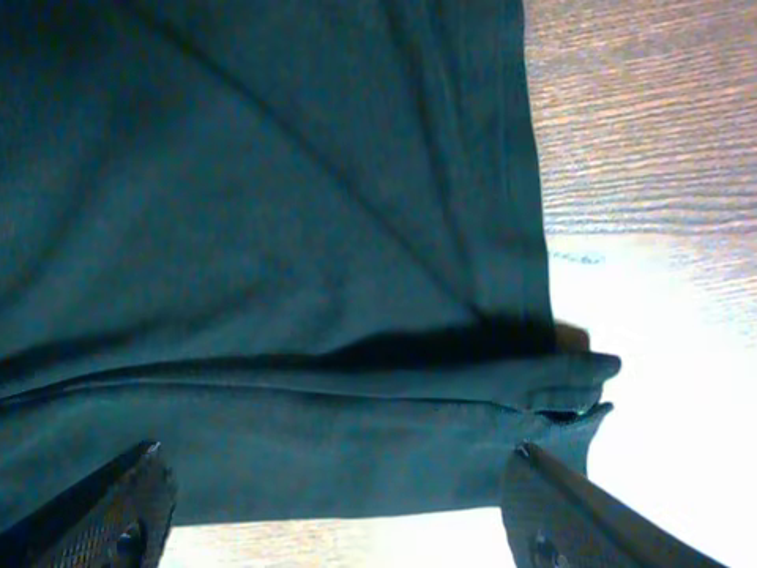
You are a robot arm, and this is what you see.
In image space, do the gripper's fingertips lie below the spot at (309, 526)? No
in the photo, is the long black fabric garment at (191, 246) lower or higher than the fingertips Higher
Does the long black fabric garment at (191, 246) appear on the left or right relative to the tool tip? Left
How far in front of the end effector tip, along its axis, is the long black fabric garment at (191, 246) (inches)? 6.0 in
